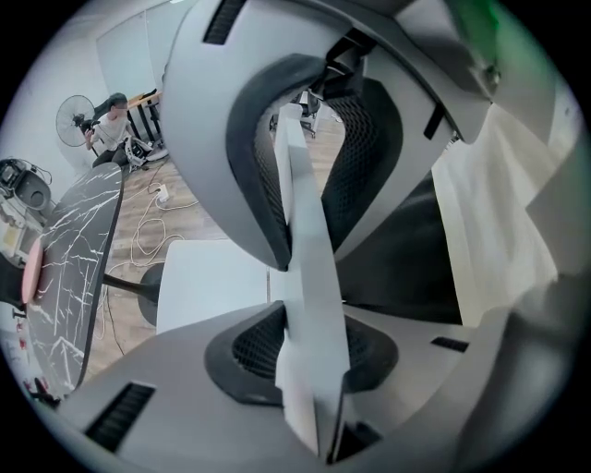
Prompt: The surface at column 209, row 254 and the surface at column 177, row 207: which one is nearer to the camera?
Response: The surface at column 209, row 254.

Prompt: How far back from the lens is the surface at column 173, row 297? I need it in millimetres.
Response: ~345 mm.

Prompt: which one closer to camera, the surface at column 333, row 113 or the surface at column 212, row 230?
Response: The surface at column 212, row 230.

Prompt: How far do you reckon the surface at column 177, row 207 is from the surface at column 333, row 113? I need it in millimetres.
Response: ~3339 mm.

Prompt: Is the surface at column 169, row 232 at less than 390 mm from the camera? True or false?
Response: False.

